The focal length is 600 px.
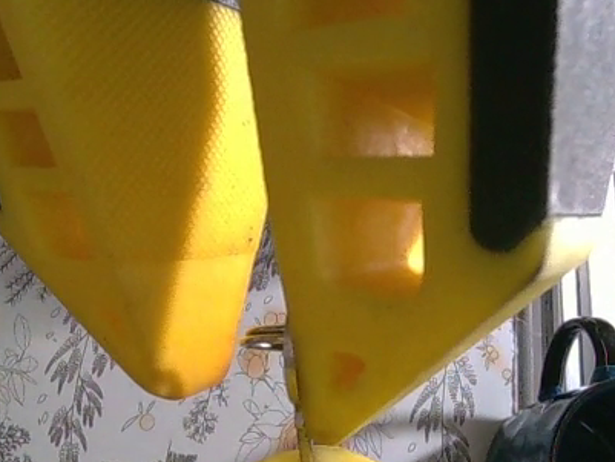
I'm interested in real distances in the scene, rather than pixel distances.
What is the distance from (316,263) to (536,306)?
1.084ft

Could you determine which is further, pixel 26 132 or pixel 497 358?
pixel 497 358

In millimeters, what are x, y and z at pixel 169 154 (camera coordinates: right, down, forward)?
(-18, -10, 80)

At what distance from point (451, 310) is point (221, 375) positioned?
0.159 ft

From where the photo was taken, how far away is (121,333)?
0.080 metres

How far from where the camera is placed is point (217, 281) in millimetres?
88

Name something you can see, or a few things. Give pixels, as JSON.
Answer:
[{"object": "small silvery metal key", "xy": [299, 416]}]

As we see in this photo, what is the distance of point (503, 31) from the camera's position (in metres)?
0.042

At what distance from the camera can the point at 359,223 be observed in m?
0.063

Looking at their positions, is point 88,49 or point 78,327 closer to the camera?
point 88,49

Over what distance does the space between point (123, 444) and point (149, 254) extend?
0.880 ft

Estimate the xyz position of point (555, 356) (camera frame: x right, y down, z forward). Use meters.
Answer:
(0.127, 0.065, 0.304)

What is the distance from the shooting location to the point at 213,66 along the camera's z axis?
86 millimetres

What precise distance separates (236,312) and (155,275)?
0.018 m

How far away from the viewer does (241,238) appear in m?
0.092

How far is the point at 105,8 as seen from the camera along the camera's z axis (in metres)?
0.071

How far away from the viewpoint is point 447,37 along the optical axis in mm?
45

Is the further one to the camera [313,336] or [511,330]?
[511,330]
